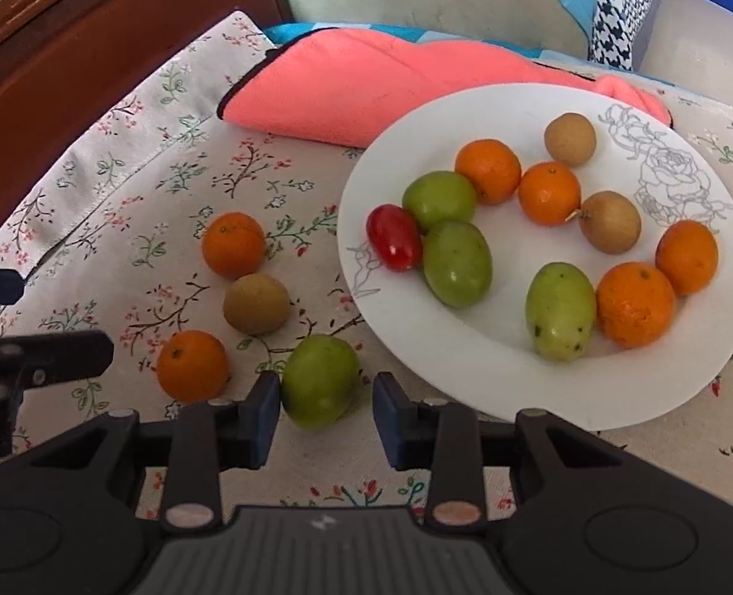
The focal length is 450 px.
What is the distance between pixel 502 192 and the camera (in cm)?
19.8

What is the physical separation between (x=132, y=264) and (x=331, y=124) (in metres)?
0.148

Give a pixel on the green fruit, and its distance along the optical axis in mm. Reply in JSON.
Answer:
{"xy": [320, 378], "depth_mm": 140}

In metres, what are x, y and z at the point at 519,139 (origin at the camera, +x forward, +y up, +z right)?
(0.234, 0.087, 0.088)

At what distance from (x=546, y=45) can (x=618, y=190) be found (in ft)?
0.630

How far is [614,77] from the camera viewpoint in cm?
23.5

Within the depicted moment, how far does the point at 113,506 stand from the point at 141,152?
335mm

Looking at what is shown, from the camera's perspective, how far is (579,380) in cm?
15.3

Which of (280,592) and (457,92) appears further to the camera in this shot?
(457,92)

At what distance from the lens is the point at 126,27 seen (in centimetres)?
29.1

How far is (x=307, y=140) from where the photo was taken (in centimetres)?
28.1

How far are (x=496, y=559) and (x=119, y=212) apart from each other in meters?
0.314

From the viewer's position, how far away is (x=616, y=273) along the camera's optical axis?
15.4 centimetres

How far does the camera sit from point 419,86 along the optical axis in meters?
0.256

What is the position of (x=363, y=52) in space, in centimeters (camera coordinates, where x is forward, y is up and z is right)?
(27.9, 16.7, 0.1)

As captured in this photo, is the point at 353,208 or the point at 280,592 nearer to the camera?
the point at 280,592

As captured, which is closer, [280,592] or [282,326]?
[280,592]

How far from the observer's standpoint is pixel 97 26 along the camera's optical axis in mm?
269
